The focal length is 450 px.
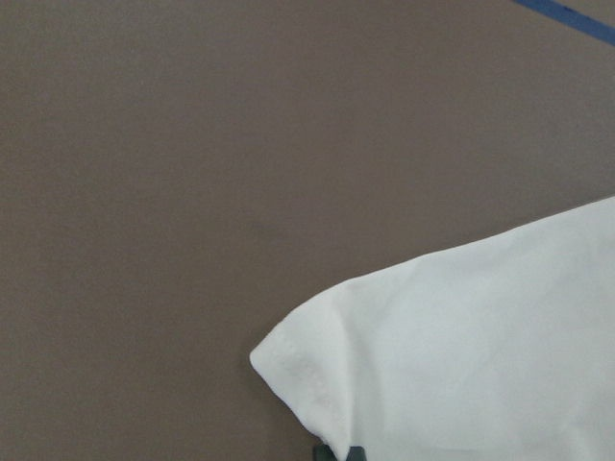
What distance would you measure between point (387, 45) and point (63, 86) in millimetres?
139

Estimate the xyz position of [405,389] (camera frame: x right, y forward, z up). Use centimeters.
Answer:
(3.6, 16.5, -5.8)

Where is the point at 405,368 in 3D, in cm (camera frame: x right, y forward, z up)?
(3.7, 16.7, -5.1)

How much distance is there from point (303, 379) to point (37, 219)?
117mm

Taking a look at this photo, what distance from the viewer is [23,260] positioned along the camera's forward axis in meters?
0.17

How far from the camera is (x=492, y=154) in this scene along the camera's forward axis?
0.634ft

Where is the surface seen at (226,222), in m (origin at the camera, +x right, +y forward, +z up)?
(-0.032, 0.176, 0.004)

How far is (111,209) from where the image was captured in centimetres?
17.3

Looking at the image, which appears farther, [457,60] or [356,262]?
[457,60]

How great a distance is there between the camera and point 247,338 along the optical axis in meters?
0.17

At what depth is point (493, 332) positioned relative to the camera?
0.17 m

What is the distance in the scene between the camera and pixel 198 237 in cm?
17.4

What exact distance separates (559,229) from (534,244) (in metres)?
0.01

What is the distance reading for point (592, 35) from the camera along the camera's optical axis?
212 mm

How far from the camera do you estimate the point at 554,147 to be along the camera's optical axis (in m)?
0.20

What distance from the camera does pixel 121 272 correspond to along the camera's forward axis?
16.8cm

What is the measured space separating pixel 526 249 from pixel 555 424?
0.07 m

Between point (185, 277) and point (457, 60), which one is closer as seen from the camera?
point (185, 277)

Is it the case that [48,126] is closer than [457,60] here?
Yes

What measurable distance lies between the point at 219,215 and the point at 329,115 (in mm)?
63

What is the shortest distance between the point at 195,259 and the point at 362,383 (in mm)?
78
